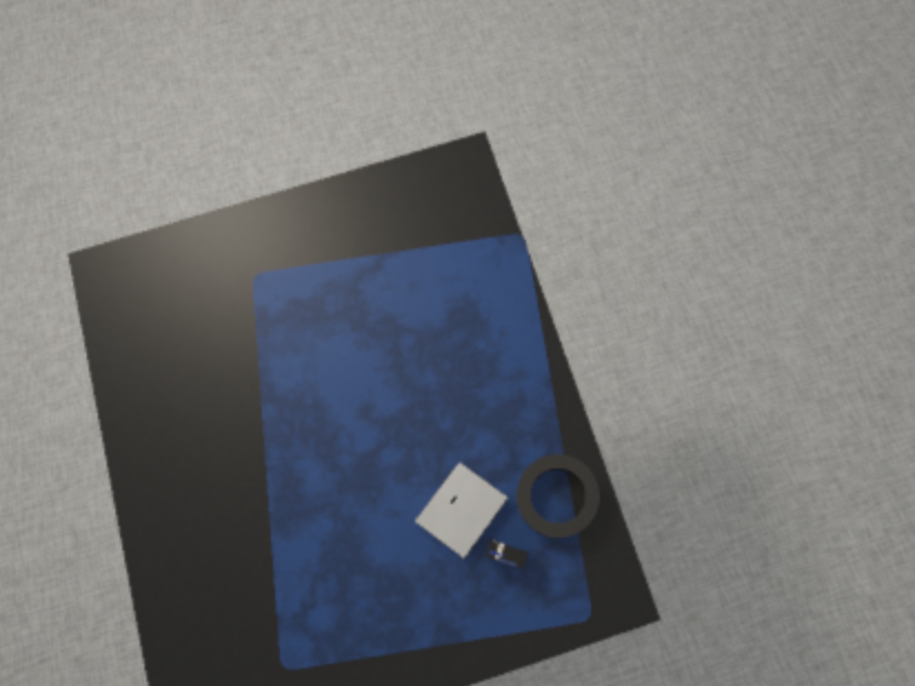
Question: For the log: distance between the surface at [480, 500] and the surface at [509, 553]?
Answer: ~85 mm.

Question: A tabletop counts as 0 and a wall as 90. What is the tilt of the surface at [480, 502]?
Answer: ~0°.

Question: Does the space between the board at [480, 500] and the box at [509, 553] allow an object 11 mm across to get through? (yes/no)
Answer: Yes.

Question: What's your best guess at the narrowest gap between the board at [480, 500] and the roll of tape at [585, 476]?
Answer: ~13 mm.

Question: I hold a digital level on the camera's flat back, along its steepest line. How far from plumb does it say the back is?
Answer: ~70°.

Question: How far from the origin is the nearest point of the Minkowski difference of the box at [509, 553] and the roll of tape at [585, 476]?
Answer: ~30 mm.

